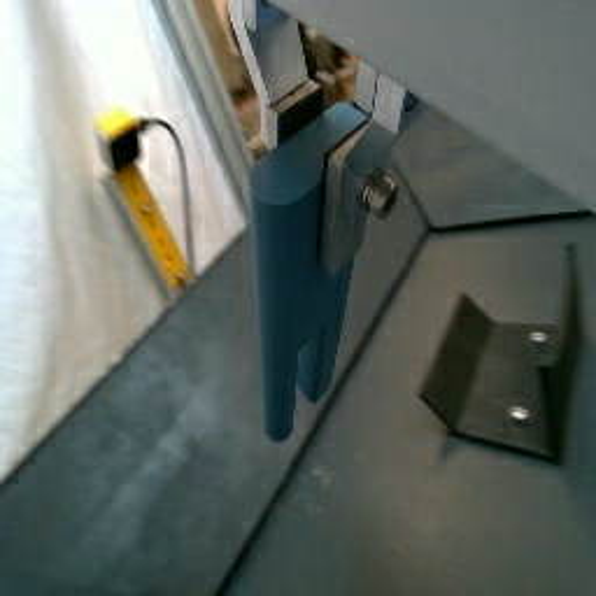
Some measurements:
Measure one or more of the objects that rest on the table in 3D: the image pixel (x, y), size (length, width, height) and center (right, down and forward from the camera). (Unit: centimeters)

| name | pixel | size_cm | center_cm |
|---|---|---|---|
| black metal bracket | [501, 385] | [11.6, 10.4, 7.0] | [18.2, 3.4, 32.7] |

